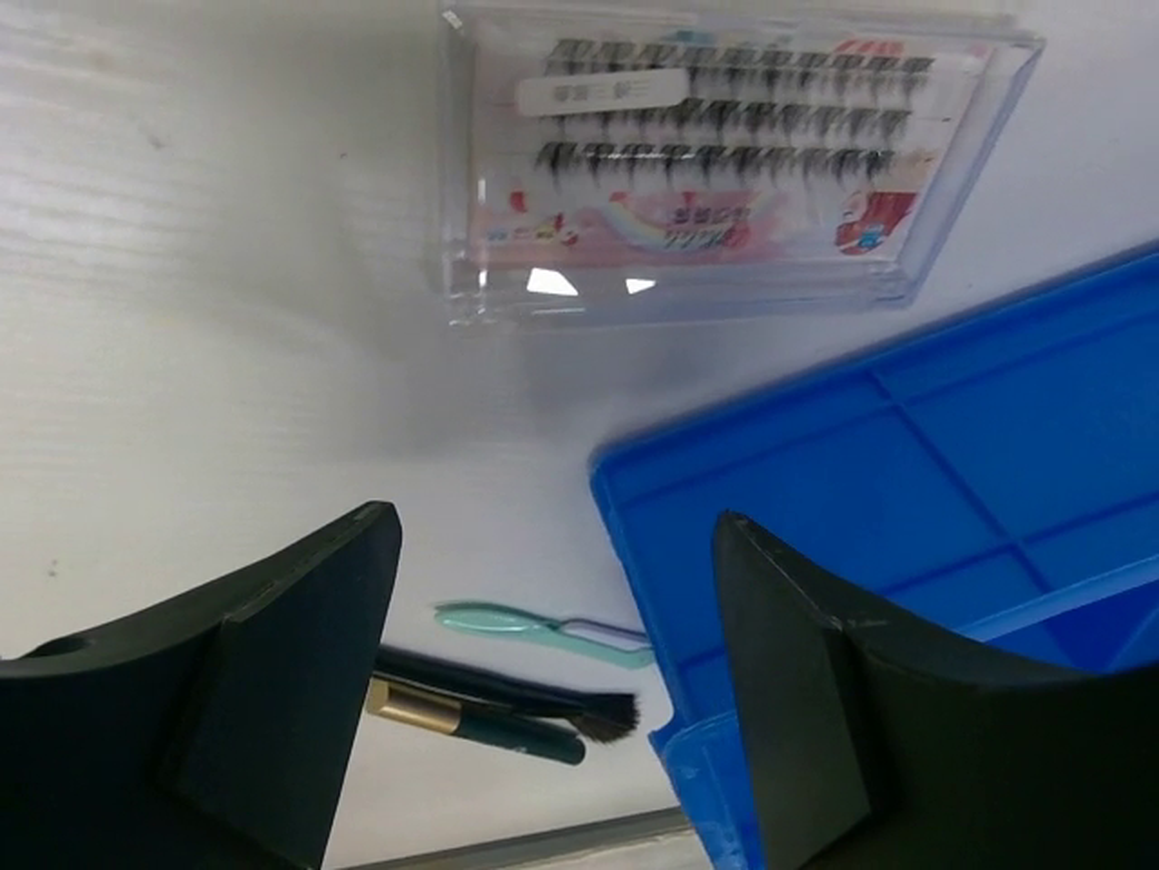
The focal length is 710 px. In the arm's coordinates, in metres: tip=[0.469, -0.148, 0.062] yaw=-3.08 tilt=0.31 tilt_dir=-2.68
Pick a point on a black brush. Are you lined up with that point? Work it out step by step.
Black brush: pixel (526, 698)
Going straight down, the gripper lands at: (508, 392)
Error right in the image ≈ -0.003 m
Error up in the image ≈ -0.166 m
Image right, in the arm's axes = (cos(yaw), sin(yaw)) = (cos(-3.08), sin(-3.08)) = (-0.998, -0.062)
Image up, in the arm's axes = (-sin(yaw), cos(yaw)) = (0.062, -0.998)
Move = error right × image right + error up × image up = -0.003 × (-0.998, -0.062) + (-0.166) × (0.062, -0.998) = (-0.007, 0.166) m
Target = tip + move = (0.469, -0.148) + (-0.007, 0.166) = (0.462, 0.018) m
Distance to move = √((-0.007)² + 0.166²) = 0.166 m
Lined up (within 0.02 m)? 0.166 ≥ 0.02, so no
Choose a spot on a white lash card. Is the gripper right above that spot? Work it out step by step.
White lash card: pixel (725, 164)
Going straight down, the gripper lands at: (508, 392)
Error right in the image ≈ 0.049 m
Error up in the image ≈ 0.055 m
Image right, in the arm's axes = (cos(yaw), sin(yaw)) = (cos(-3.08), sin(-3.08)) = (-0.998, -0.062)
Image up, in the arm's axes = (-sin(yaw), cos(yaw)) = (0.062, -0.998)
Move = error right × image right + error up × image up = 0.049 × (-0.998, -0.062) + 0.055 × (0.062, -0.998) = (-0.045, -0.058) m
Target = tip + move = (0.469, -0.148) + (-0.045, -0.058) = (0.424, -0.206) m
Distance to move = √((-0.045)² + (-0.058)²) = 0.073 m
Lined up (within 0.02 m)? 0.073 ≥ 0.02, so no
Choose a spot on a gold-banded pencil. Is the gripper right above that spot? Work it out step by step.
Gold-banded pencil: pixel (471, 720)
Going straight down, the gripper lands at: (508, 392)
Error right in the image ≈ -0.026 m
Error up in the image ≈ -0.167 m
Image right, in the arm's axes = (cos(yaw), sin(yaw)) = (cos(-3.08), sin(-3.08)) = (-0.998, -0.062)
Image up, in the arm's axes = (-sin(yaw), cos(yaw)) = (0.062, -0.998)
Move = error right × image right + error up × image up = -0.026 × (-0.998, -0.062) + (-0.167) × (0.062, -0.998) = (0.016, 0.168) m
Target = tip + move = (0.469, -0.148) + (0.016, 0.168) = (0.485, 0.020) m
Distance to move = √(0.016² + 0.168²) = 0.169 m
Lined up (within 0.02 m)? 0.169 ≥ 0.02, so no
